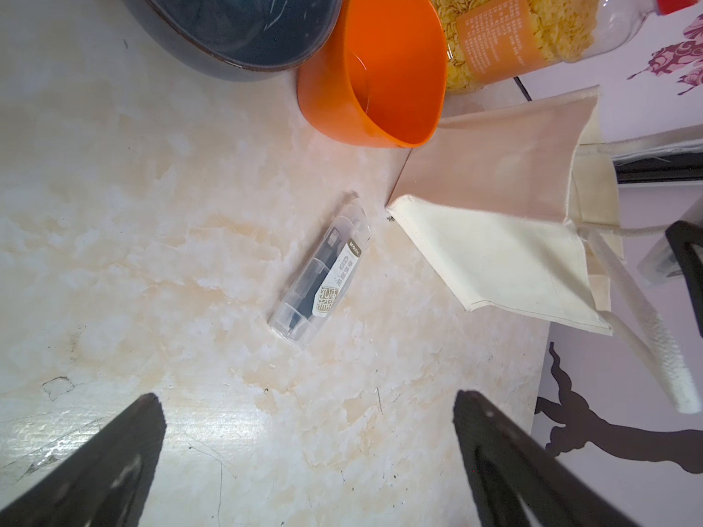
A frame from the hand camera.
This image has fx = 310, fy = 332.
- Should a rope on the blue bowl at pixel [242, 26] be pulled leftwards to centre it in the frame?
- No
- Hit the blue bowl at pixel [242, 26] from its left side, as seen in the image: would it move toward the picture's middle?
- Yes
